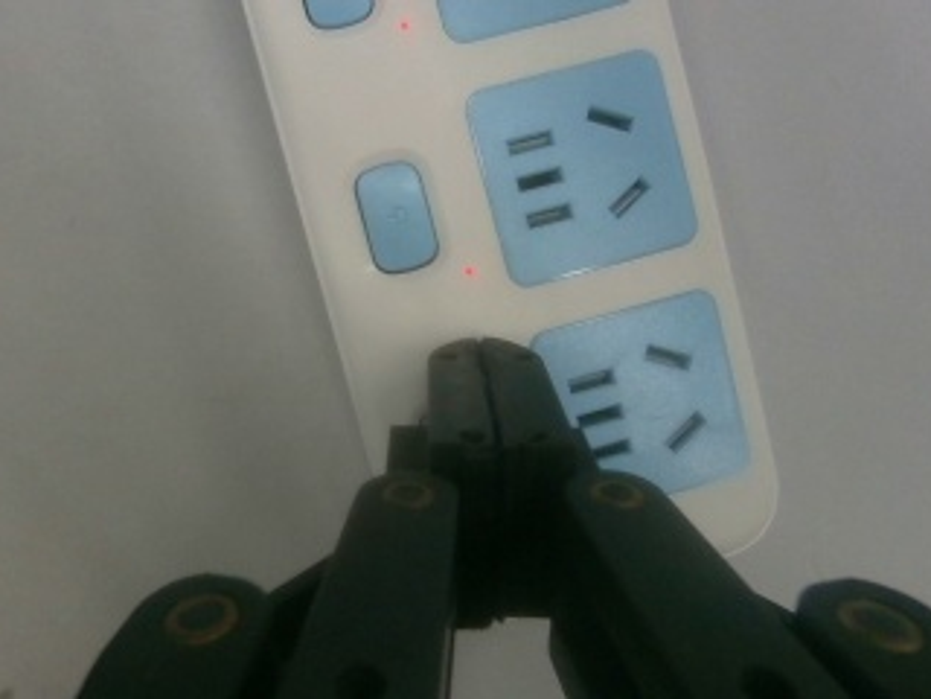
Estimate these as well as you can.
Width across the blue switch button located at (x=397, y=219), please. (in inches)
0.4in
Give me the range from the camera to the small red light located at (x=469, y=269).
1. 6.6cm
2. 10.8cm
2
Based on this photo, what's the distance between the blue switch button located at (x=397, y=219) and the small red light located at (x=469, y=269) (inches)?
0.6in
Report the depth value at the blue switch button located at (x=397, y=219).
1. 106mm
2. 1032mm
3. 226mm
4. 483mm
1
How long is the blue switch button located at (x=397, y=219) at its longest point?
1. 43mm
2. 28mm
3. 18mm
3
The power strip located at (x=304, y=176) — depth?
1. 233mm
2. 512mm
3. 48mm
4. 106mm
4
